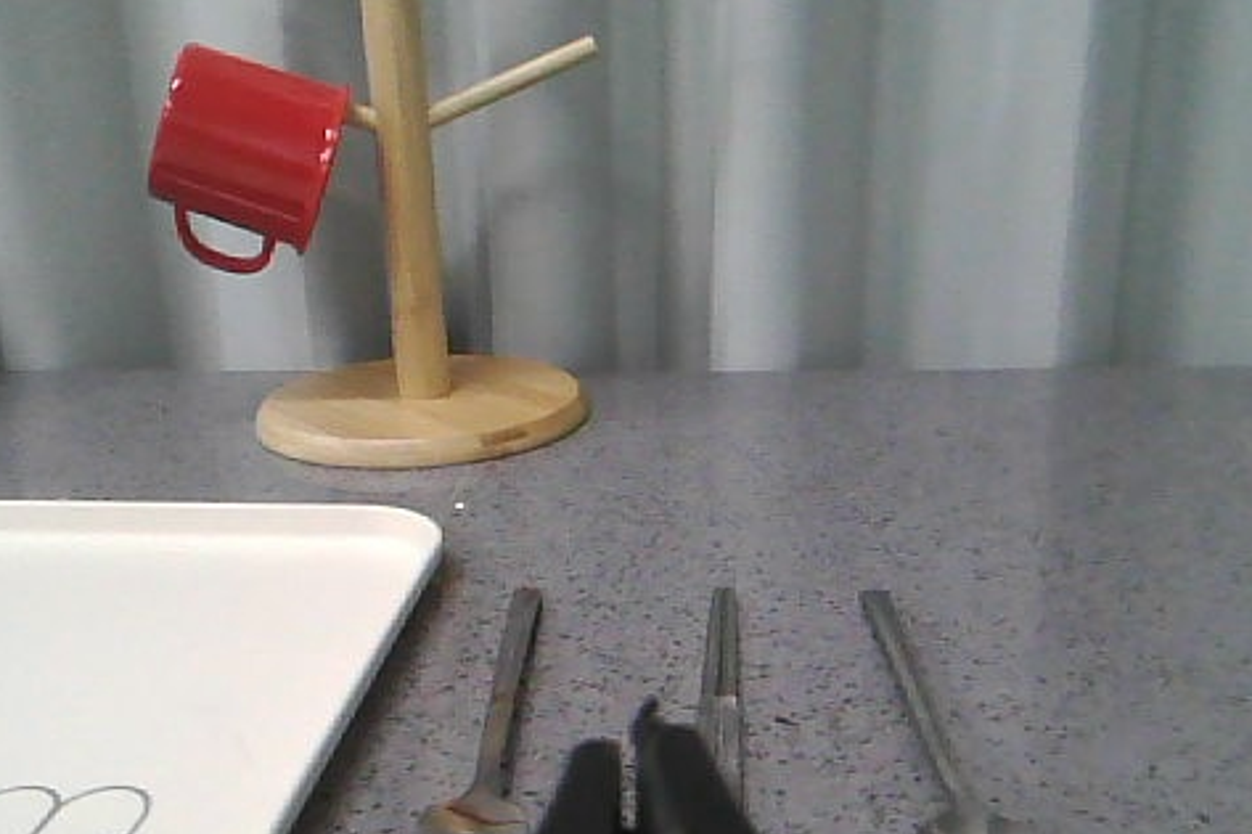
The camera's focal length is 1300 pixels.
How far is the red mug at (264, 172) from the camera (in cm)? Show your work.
Actual size ≈ 6.8 cm
Edges: (155, 140), (325, 190)
Size in pixels = √((325 − 155)² + (190 − 140)²) = 177 px
Depth = focal length × actual size / size in pixels = 1300 × 6.8 / 177 = 49.9 cm
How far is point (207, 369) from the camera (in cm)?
68.8
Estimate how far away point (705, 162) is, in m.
0.65
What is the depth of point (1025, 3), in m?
0.61
